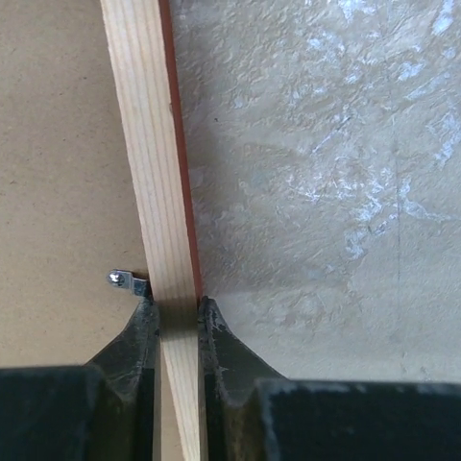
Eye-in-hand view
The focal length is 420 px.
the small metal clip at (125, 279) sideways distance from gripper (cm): left by 2.2
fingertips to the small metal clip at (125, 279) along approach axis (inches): 0.6
